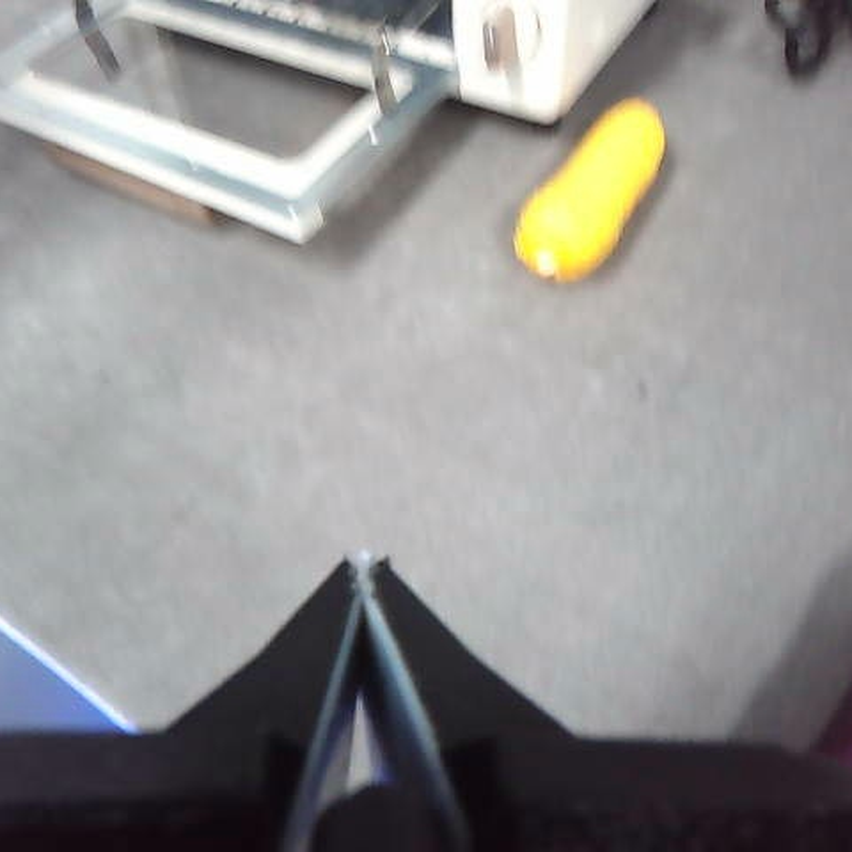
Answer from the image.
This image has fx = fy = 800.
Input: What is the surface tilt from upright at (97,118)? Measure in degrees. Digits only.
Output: 87
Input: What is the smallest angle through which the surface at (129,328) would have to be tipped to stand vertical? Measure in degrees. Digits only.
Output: 90
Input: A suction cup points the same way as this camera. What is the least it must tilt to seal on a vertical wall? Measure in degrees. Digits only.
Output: 57
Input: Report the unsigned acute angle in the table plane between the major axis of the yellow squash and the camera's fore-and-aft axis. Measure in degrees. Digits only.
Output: 38
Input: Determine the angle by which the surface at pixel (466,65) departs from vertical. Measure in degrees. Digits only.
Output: 3
